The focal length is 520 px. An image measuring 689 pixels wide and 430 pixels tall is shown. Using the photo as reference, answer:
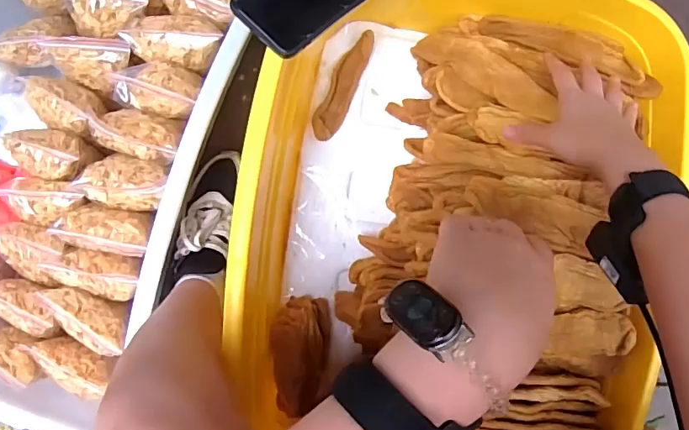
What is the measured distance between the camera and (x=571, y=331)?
1.471 ft

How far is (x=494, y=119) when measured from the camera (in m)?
0.50

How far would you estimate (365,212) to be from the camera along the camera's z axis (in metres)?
0.61

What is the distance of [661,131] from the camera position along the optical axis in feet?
1.54

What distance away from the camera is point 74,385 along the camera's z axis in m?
0.55

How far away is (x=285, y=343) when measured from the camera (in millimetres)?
532

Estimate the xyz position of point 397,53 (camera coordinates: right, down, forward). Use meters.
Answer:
(0.057, -0.202, 0.617)

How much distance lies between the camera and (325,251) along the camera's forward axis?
60.6 cm

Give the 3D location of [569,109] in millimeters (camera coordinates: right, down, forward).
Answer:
(181, -97, 401)

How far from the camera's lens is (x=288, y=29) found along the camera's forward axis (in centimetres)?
40.1

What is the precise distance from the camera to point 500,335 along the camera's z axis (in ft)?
0.69
